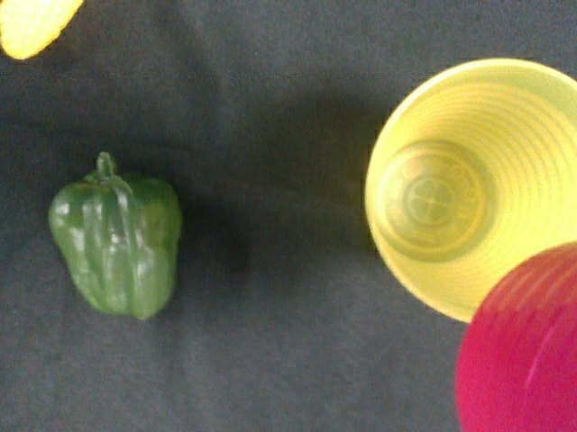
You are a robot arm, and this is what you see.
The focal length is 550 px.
- Between the point at <107, 256> and the point at <453, 157>, which is further from where the shot was taken?
[A] the point at <453, 157>
[B] the point at <107, 256>
- A
- What's the depth to the point at <151, 399>?
[A] 24.4 centimetres
[B] 47.7 centimetres
- A
- Depth of the point at <346, 58> from the viewer?
[A] 48.2 centimetres
[B] 6.3 centimetres
[C] 24.4 centimetres
[D] 12.4 centimetres
- C
- What depth would a depth sensor at the camera report for the point at <144, 127>?
[A] 97.2 centimetres
[B] 12.3 centimetres
[C] 48.8 centimetres
[D] 24.5 centimetres
- D
- Compute the depth of the point at <51, 177> in camera coordinates.
[A] 12.9 centimetres
[B] 24.6 centimetres
- B
